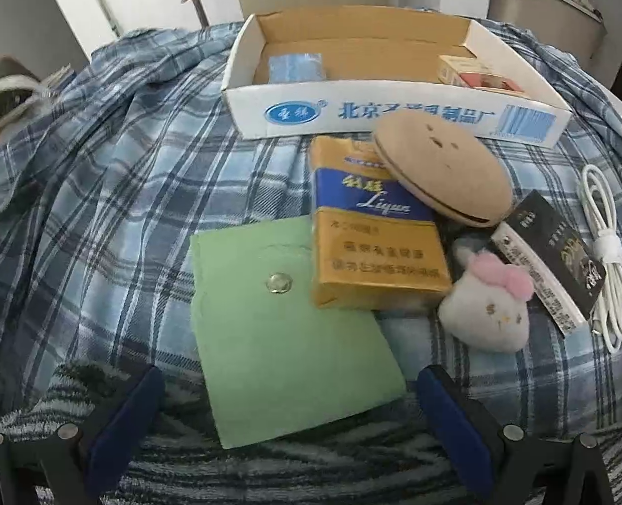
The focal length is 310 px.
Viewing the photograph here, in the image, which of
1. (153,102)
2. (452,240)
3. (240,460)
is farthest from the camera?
(153,102)

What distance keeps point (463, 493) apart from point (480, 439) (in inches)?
1.17

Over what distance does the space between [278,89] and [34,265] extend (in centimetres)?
19.5

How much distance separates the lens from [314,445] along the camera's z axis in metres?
0.085

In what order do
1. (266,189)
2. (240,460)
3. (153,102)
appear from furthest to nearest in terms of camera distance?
(153,102) → (266,189) → (240,460)

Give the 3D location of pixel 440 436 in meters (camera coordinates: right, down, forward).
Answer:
(0.044, 0.059, 0.081)

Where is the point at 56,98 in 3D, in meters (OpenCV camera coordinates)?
(-0.294, -0.194, 0.234)

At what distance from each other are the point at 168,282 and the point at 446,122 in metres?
0.177

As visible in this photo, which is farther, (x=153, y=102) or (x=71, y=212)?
(x=153, y=102)

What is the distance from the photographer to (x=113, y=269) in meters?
0.149

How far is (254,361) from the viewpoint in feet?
0.337

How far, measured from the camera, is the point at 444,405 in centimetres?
8.4

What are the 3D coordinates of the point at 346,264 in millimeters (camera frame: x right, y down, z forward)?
(13, 4, 111)

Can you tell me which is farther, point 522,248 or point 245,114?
point 245,114

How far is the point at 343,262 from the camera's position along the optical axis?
0.111 meters

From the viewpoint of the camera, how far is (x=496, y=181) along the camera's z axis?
135 millimetres

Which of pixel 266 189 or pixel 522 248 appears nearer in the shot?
pixel 522 248

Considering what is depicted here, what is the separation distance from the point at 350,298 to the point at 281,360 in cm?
3.4

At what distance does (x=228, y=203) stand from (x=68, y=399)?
5.07 inches

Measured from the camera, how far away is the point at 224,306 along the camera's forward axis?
4.57 inches

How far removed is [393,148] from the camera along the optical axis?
5.17 inches

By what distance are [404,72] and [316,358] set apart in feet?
0.791

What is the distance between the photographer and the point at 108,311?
0.449 ft
